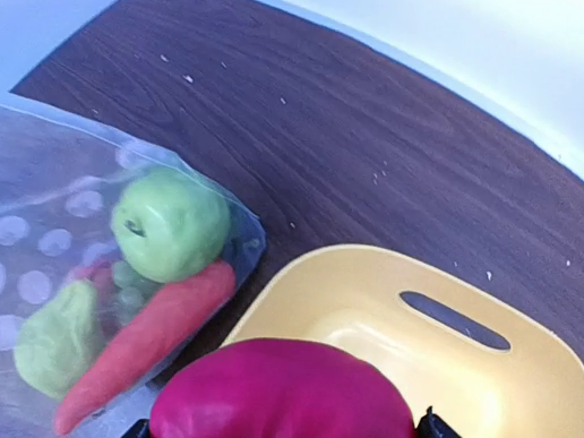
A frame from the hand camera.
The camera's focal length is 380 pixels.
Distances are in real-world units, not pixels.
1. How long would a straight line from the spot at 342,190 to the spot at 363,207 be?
About 0.027 metres
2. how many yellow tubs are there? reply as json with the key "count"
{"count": 1}
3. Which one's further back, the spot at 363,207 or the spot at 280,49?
The spot at 280,49
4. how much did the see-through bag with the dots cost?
can't tell from the photo
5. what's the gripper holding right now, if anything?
a smooth, rounded magenta object
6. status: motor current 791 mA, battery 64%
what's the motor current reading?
791 mA
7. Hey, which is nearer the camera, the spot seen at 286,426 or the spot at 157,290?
The spot seen at 286,426
